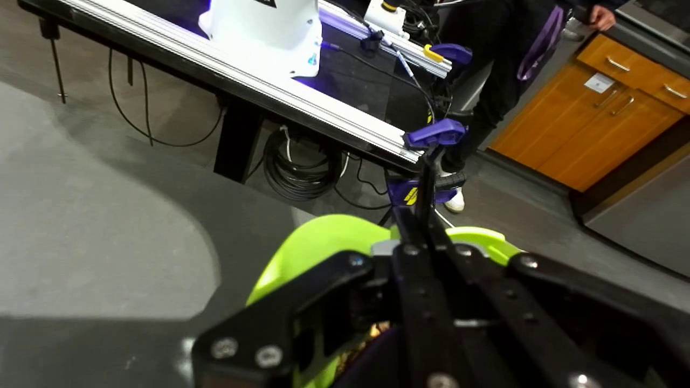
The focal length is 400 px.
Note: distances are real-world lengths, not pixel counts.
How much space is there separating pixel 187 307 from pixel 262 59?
38.7 centimetres

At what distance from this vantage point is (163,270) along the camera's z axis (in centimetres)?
27.2

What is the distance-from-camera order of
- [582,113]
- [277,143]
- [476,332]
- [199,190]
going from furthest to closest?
[582,113], [277,143], [199,190], [476,332]

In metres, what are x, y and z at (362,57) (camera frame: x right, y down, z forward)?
(0.030, -0.239, 0.692)

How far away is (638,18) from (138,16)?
2094mm

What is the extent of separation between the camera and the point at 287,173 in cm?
75.6

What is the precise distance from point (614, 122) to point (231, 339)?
2.417 meters

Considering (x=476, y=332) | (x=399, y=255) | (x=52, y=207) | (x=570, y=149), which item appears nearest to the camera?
(x=476, y=332)

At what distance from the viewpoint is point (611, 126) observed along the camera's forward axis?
2043 mm

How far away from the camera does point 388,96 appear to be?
654 mm

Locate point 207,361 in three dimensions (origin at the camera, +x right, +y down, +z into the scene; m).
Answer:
(-0.028, 0.034, 0.080)

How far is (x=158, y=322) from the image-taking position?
251 millimetres

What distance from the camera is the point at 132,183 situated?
0.994 ft

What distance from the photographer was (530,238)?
2095 millimetres

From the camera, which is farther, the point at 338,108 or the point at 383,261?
the point at 338,108

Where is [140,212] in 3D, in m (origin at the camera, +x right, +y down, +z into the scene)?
(-0.151, 0.014, 0.291)

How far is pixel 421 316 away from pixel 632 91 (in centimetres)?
229.6

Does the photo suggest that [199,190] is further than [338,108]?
No

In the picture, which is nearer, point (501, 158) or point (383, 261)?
point (383, 261)

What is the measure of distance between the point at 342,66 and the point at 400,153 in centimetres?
19.9

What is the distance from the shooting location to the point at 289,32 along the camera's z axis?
0.531 m

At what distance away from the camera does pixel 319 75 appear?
2.020 ft

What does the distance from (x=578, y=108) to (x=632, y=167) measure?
1.598ft
